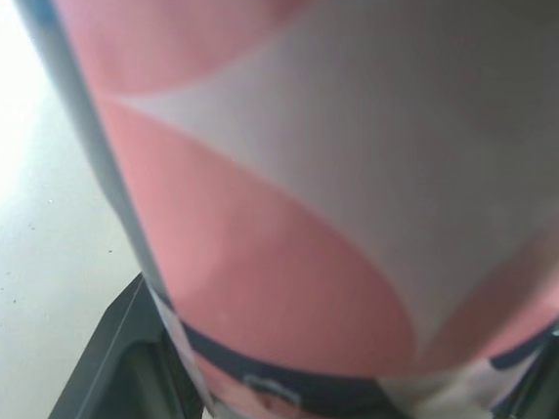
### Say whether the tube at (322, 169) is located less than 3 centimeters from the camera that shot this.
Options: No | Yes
No

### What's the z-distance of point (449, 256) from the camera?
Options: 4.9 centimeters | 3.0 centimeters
4.9 centimeters

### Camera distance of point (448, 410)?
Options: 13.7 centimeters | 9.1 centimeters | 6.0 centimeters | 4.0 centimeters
6.0 centimeters

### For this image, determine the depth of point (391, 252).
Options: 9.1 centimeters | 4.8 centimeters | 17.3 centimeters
4.8 centimeters

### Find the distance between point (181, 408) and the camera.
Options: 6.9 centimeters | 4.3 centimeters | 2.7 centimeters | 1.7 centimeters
6.9 centimeters

